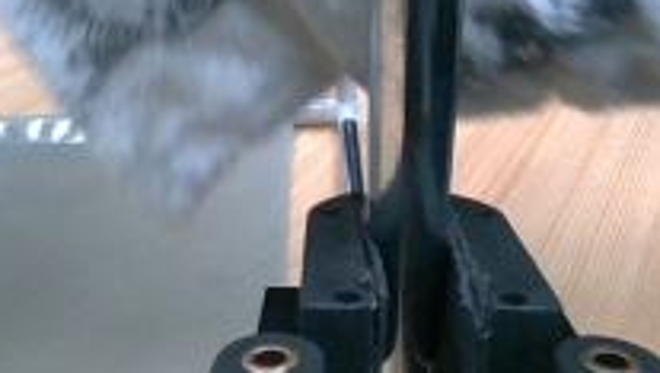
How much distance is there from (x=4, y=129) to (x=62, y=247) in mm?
129

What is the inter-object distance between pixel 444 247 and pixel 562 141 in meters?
0.282

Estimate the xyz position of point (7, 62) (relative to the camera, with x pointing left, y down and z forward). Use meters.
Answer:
(0.217, -0.083, 0.469)

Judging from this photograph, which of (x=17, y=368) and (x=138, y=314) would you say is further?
(x=138, y=314)

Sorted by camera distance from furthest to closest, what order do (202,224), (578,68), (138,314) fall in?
(202,224)
(138,314)
(578,68)

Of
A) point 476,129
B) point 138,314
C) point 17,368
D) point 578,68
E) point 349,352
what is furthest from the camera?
point 476,129

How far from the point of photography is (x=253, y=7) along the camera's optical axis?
0.116 m

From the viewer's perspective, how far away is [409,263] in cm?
8.9

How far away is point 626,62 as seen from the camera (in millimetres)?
105

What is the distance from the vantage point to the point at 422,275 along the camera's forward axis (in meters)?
0.090

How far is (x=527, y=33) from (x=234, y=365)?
6.8cm

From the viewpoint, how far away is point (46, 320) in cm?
25.3

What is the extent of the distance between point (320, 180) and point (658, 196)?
15.2 centimetres

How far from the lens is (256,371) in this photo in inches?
2.73

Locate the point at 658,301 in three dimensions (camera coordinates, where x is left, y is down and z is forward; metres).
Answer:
(-0.120, 0.042, 0.250)

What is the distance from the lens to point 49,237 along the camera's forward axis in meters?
0.296

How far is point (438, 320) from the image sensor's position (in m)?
0.092

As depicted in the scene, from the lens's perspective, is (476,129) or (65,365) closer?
(65,365)

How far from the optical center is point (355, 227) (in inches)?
3.80

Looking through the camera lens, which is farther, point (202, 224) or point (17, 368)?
point (202, 224)

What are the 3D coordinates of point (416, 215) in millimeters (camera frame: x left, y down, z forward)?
(-11, 4, 87)

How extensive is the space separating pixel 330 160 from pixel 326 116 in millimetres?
48

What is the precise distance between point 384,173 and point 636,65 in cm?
4.7
